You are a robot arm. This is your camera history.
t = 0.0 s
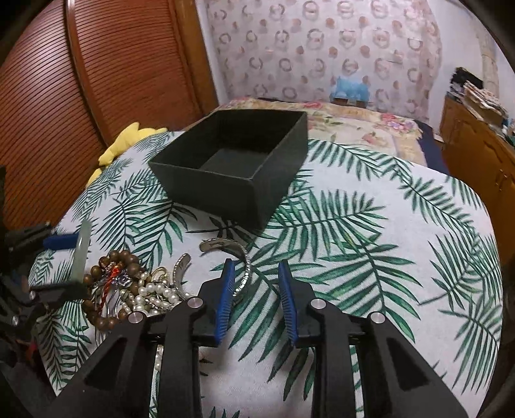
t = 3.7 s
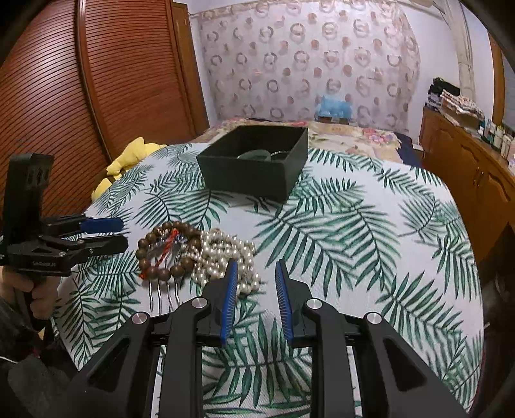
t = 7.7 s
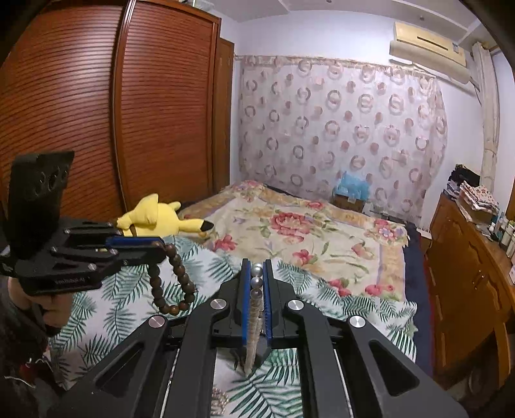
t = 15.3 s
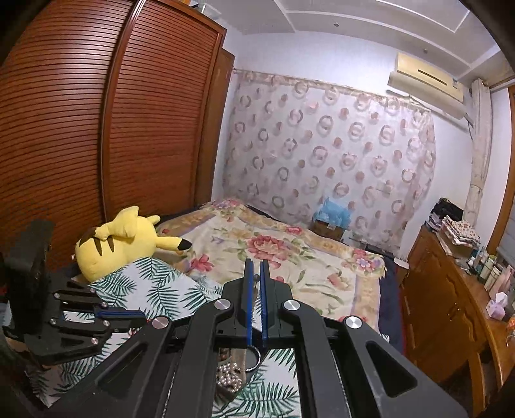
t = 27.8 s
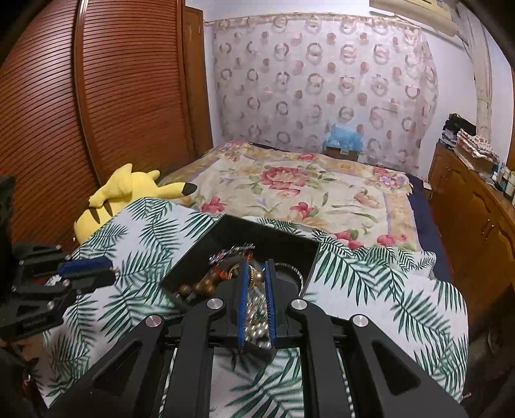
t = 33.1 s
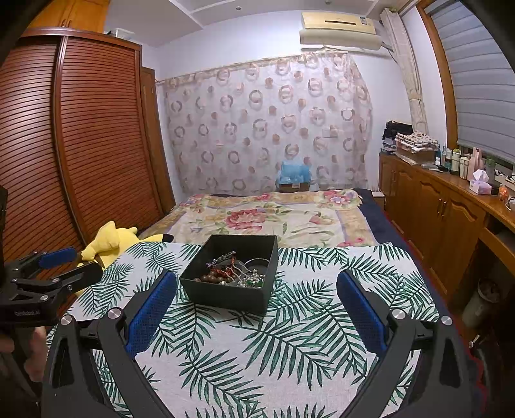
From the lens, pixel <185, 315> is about 27.1 cm away.
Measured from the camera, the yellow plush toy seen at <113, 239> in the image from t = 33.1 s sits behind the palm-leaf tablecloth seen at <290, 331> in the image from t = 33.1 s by 41.0 cm.
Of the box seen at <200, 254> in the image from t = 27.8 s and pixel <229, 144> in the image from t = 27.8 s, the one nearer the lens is the box seen at <200, 254> in the image from t = 27.8 s.
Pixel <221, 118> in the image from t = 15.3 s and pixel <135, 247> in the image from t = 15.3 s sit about 197.1 cm from each other.
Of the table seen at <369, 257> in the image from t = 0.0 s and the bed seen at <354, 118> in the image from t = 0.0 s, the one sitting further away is the bed.
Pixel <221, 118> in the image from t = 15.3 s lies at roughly 216.2 cm from the camera.
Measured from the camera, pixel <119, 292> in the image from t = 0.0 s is 13.3 cm away.
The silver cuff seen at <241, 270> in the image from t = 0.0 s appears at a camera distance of 14.9 cm.
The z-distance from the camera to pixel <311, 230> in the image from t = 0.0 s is 16.1 cm.
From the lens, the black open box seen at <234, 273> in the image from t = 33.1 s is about 32.3 cm away.
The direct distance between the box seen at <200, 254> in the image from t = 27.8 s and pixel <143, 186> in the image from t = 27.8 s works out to 58.8 cm.
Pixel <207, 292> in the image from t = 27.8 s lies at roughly 19.7 cm from the camera.
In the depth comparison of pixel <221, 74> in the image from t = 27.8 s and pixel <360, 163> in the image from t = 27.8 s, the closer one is pixel <360, 163> in the image from t = 27.8 s.
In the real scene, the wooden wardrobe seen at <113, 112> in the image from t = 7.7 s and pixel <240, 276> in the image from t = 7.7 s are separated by 104.8 cm, point to point.
